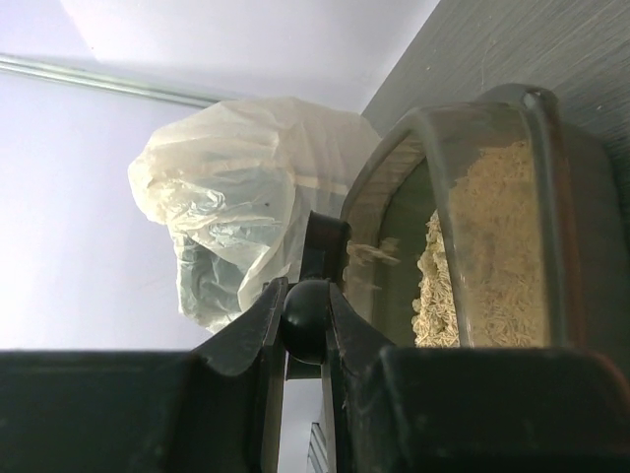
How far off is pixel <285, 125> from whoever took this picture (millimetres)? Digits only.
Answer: 378
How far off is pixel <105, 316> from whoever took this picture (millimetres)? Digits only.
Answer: 847
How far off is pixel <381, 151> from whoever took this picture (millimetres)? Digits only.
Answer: 288
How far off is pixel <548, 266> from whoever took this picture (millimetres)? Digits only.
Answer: 171
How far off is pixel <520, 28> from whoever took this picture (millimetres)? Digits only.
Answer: 329
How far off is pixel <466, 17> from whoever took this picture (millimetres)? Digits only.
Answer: 432
